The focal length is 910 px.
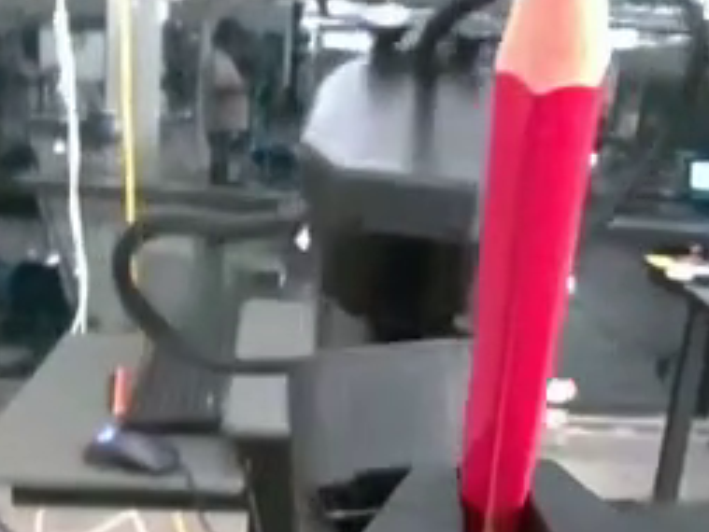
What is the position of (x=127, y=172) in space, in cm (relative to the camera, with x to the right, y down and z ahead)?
(-90.2, -36.8, 373.8)

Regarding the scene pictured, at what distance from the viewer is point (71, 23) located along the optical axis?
12.135 ft

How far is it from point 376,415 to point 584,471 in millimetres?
3388

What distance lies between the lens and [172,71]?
3710mm

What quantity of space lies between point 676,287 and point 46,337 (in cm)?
253.9

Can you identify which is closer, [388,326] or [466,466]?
[466,466]

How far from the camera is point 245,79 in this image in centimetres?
368.7

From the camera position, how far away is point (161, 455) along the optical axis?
1208 mm

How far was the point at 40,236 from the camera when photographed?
12.414ft

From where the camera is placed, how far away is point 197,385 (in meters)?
1.430

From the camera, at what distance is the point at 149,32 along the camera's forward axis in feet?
12.143

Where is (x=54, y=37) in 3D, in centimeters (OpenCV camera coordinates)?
(-116.7, -88.6, 370.8)

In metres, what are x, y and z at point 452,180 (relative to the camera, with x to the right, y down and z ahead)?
(0.023, -0.019, 0.207)

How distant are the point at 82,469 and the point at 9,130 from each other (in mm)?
2883

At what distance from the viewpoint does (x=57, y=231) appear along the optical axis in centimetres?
377.5

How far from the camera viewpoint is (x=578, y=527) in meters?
0.084

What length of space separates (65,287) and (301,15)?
1450 mm

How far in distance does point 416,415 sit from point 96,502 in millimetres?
1072

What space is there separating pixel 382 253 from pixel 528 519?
0.436 feet
